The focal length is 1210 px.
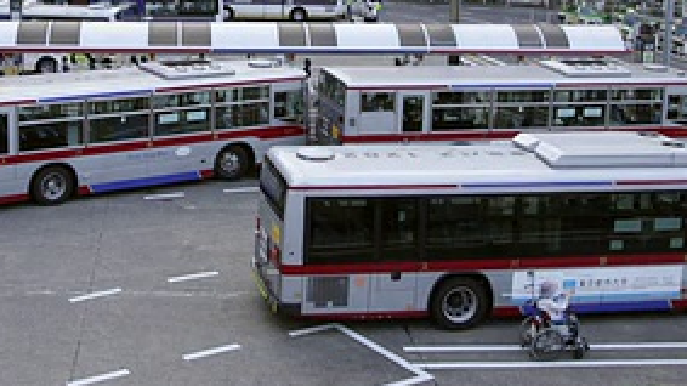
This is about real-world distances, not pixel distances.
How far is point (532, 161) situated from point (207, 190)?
9677 millimetres

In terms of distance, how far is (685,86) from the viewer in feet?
98.0

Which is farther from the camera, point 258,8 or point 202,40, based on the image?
point 258,8

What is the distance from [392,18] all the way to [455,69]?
39.8 m

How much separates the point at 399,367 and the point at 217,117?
11296 mm

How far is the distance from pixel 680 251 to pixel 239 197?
10198 millimetres

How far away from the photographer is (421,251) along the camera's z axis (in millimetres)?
18410

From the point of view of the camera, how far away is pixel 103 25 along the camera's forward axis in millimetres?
37213

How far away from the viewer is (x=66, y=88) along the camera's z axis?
25.2 m

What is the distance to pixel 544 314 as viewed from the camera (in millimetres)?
17921

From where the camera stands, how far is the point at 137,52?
36686 mm

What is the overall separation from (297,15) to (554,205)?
4469cm

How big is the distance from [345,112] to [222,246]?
580 centimetres

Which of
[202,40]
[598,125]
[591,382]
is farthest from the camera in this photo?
[202,40]

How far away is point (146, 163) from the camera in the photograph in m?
26.3

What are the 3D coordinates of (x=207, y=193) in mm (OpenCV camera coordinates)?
(-3009, 5, 26782)

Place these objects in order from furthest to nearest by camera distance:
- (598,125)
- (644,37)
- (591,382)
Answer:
(644,37) > (598,125) > (591,382)

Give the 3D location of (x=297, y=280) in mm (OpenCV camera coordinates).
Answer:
(-690, 1279, 18022)

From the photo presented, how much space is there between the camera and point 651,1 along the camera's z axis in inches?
3202

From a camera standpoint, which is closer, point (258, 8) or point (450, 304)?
point (450, 304)

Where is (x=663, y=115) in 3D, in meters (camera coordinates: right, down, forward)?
(7.57, -1.88, 29.82)

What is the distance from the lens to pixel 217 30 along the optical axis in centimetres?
3768

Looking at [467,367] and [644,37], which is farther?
[644,37]
